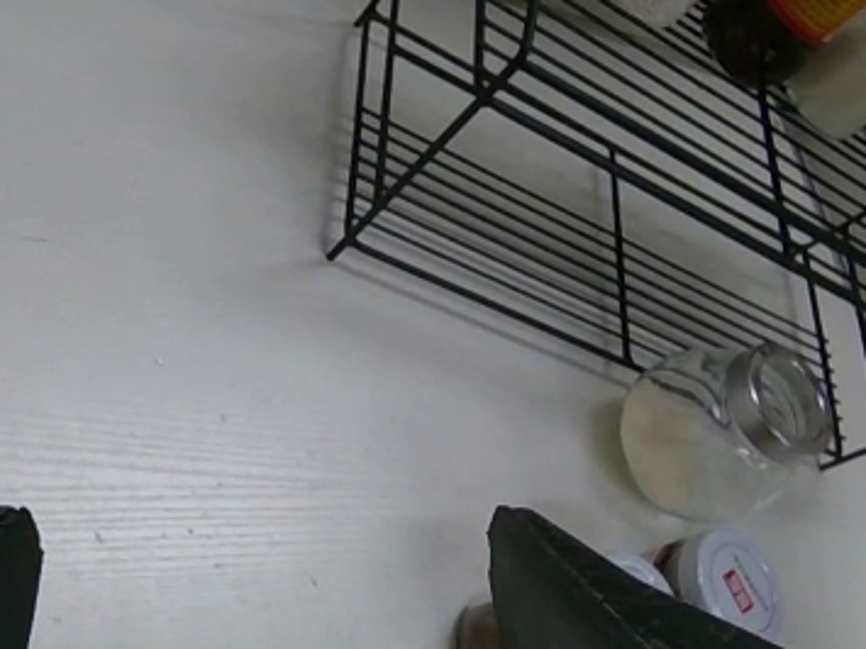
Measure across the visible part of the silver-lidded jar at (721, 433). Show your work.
Actual size ≈ 11.3 cm
Endpoints: (624, 443), (830, 423)
Size in pixels = √((830 - 624)² + (443 - 423)²) = 207 px
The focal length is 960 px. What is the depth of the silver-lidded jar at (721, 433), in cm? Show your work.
Depth = focal length · actual size / size in pixels = 960 · 11.3 / 207 = 52.4 cm
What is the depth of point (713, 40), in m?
0.548
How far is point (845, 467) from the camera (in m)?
0.715
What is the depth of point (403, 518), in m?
0.497
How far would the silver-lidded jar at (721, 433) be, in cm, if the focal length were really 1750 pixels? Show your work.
Depth = focal length · actual size / size in pixels = 1750 · 11.3 / 207 = 95.5 cm
